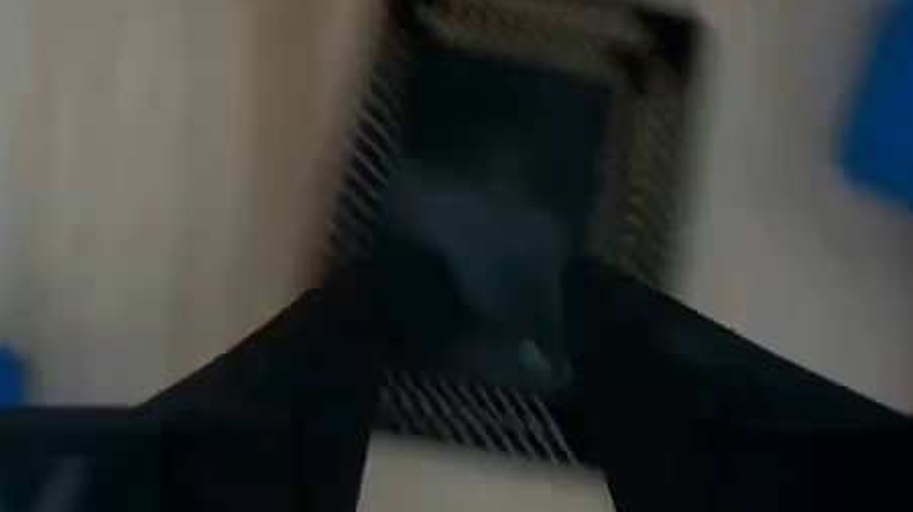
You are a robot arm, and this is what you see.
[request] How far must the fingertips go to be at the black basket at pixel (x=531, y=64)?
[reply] 16.9 centimeters
